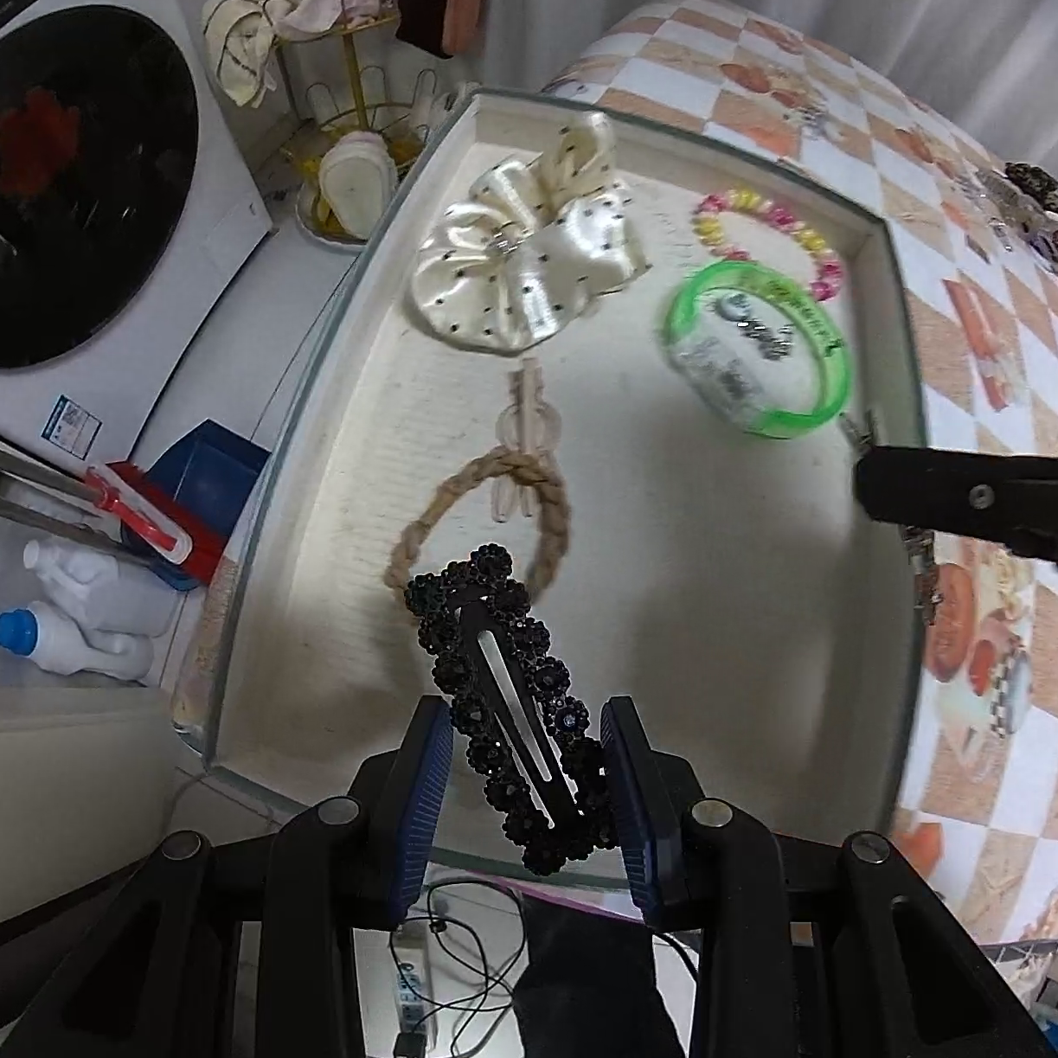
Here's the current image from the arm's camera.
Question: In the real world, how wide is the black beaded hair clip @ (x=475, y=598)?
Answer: 0.027 meters

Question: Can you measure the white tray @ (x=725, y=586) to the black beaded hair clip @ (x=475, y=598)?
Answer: 0.092 meters

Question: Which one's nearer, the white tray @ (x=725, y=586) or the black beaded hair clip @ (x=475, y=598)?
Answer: the black beaded hair clip

